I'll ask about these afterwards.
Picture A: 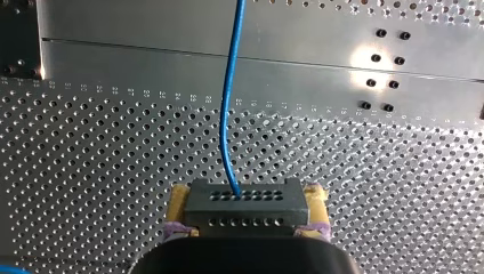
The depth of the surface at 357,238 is 20 inches.
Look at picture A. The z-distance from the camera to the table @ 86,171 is 19 inches.
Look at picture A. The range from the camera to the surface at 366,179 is 19 inches.
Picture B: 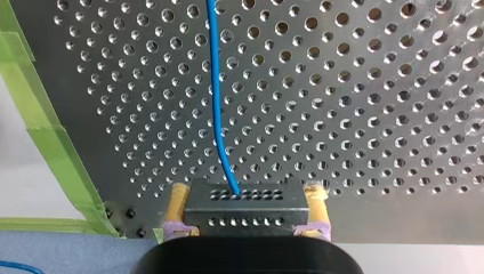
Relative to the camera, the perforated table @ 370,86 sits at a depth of 10 inches.
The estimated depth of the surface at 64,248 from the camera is 18 inches.
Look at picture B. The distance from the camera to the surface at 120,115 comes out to 12 inches.
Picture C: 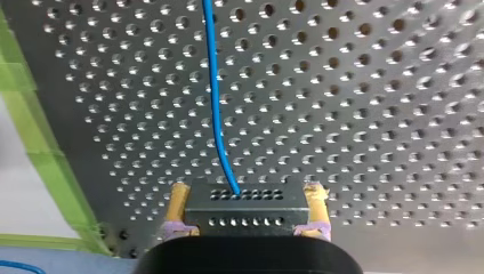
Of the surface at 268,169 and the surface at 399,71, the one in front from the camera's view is the surface at 399,71.
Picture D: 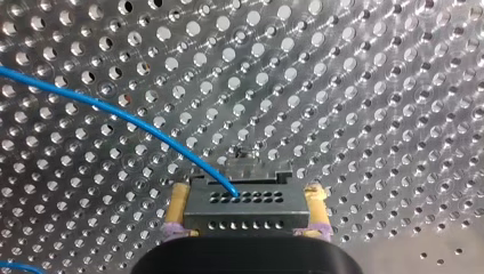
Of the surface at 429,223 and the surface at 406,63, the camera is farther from the surface at 429,223.
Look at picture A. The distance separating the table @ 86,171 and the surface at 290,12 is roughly 13 inches.
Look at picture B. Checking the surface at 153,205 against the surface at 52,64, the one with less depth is the surface at 52,64.
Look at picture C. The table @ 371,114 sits 10 inches from the camera.
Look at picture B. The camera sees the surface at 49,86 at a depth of 12 inches.
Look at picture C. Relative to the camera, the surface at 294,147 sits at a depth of 11 inches.
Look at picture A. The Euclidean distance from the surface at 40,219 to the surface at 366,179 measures 19 inches.
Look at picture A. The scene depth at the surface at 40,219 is 20 inches.
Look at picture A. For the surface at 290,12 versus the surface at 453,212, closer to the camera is the surface at 290,12.
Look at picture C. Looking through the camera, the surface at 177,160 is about 12 inches away.
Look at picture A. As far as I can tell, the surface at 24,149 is 18 inches from the camera.
